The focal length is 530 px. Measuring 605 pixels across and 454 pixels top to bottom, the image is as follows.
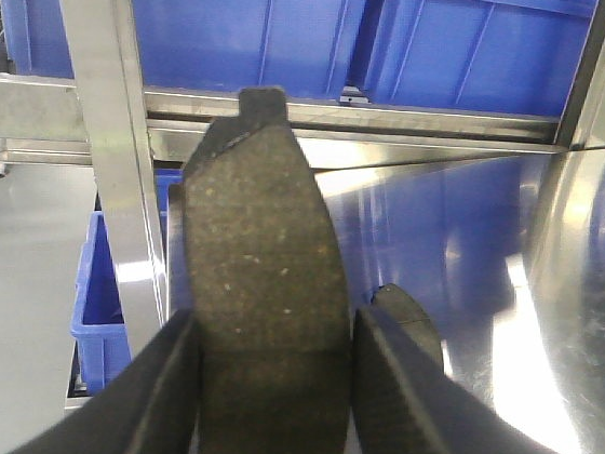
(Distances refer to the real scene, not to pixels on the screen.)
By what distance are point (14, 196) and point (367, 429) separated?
2370 mm

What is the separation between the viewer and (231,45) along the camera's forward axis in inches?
27.13

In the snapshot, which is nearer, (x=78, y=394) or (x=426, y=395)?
(x=426, y=395)

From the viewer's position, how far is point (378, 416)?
3.81 inches

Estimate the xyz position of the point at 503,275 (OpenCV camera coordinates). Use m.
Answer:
(0.184, 0.044, 0.502)

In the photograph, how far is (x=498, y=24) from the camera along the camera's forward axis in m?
0.715

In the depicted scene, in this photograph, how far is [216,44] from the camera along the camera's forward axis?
684mm

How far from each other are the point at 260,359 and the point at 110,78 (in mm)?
501

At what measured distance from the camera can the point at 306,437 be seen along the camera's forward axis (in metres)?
0.114

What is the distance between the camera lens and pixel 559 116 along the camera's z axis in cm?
81.3

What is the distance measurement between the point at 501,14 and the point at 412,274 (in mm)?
417

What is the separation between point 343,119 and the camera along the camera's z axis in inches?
27.18

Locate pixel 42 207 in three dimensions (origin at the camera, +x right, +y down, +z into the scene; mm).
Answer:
(-1028, -79, 2077)

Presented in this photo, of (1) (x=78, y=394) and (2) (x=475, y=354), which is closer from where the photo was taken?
(2) (x=475, y=354)

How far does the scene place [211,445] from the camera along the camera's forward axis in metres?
0.112

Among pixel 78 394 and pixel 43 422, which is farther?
pixel 43 422

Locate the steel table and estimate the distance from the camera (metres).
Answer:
(551, 299), 0.475 metres
